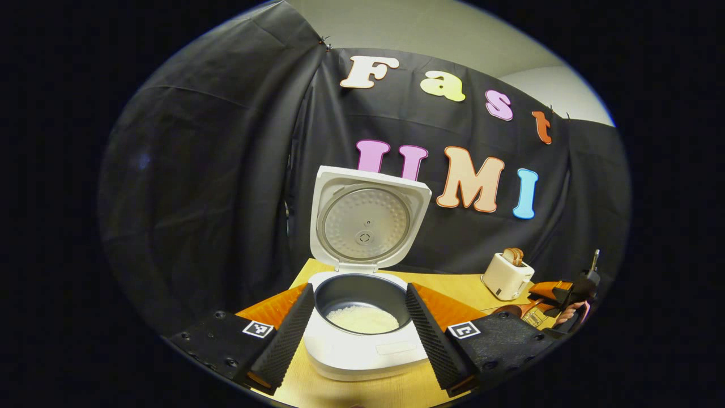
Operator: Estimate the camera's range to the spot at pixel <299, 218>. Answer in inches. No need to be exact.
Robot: Maybe 28 in.
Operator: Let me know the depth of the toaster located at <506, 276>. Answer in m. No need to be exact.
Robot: The camera is 0.45 m from the toaster located at <506, 276>.
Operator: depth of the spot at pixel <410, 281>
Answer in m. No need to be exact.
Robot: Roughly 0.62 m from the viewpoint.
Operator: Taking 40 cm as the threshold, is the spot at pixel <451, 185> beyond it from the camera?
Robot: Yes.
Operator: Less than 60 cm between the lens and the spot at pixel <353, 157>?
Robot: No.
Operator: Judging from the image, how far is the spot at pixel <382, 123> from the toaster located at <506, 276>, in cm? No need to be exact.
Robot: It comes to 86 cm.
